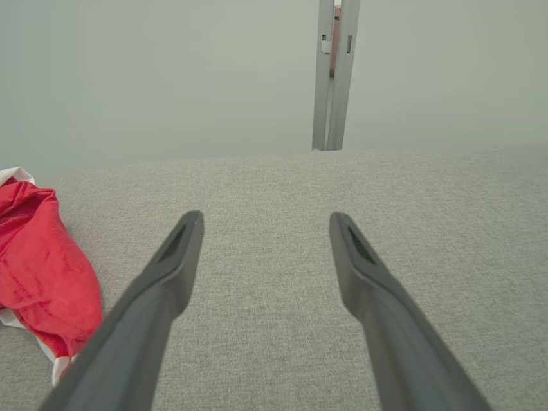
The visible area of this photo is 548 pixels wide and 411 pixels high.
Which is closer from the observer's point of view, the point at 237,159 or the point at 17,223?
the point at 17,223

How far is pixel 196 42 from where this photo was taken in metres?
0.655

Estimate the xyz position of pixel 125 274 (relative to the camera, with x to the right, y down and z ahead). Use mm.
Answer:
(-126, 59, 259)

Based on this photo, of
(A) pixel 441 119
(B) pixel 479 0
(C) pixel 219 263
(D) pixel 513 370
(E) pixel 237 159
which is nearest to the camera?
(D) pixel 513 370

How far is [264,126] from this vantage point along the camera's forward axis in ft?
2.520

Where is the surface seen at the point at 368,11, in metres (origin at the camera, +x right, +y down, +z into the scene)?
(0.194, -0.398, 0.649)

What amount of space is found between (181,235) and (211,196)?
0.895 feet

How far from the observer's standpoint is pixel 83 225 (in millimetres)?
321

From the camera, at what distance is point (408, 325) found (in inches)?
2.76

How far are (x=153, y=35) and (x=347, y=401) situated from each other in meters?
0.716

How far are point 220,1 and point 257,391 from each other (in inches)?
26.93

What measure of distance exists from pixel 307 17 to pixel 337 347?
0.656 metres

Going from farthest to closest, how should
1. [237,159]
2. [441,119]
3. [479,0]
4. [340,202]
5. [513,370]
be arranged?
[441,119] → [479,0] → [237,159] → [340,202] → [513,370]

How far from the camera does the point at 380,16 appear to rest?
655 millimetres

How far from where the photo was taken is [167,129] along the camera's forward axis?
0.747 metres

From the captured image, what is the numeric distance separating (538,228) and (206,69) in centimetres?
63.9

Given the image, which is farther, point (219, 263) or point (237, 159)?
point (237, 159)

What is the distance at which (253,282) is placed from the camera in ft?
0.827

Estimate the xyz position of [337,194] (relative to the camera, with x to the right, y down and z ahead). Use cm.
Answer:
(7.1, -1.3, 35.8)

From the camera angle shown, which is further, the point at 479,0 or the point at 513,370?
the point at 479,0

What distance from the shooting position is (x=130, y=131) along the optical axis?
74.1 cm

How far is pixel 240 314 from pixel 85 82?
69.2cm

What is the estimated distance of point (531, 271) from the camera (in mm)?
262
